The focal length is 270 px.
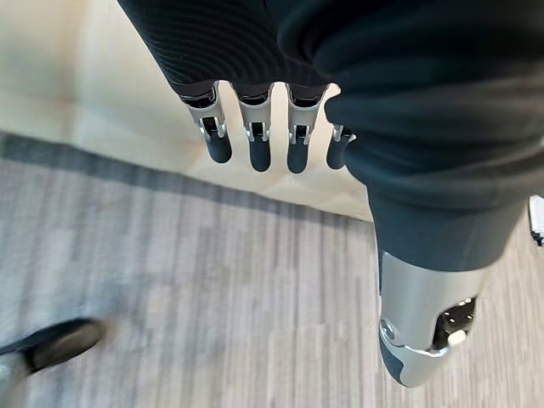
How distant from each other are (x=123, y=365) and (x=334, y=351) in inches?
25.22

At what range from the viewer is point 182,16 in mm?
63

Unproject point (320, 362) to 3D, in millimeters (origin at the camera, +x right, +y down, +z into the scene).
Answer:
(138, 470, 862)

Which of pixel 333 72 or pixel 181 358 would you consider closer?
pixel 333 72

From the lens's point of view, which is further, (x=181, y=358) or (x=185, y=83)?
(x=181, y=358)

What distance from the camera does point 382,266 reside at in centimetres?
6.5

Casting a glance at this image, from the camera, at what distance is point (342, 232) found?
39.95 inches

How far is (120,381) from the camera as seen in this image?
542mm

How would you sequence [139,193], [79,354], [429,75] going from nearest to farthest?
[429,75] < [79,354] < [139,193]

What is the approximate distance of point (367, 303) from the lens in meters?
1.041

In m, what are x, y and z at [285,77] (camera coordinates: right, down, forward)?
(0.002, -0.045, 0.085)

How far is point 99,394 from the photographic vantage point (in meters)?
0.518

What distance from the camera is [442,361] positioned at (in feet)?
0.238

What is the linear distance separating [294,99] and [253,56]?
5.9cm

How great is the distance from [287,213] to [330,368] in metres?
0.534

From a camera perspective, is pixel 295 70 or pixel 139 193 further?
pixel 139 193

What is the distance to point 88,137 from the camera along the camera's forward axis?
1.360 feet

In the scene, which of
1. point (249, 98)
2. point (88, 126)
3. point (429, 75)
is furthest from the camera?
point (88, 126)

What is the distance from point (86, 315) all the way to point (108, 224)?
18.4cm

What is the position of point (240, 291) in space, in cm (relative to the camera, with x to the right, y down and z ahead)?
(-10.4, 20.1, 72.6)

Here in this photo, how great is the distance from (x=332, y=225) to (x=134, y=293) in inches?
26.36

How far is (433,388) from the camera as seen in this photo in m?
1.236

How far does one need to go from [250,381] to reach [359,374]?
0.465 metres
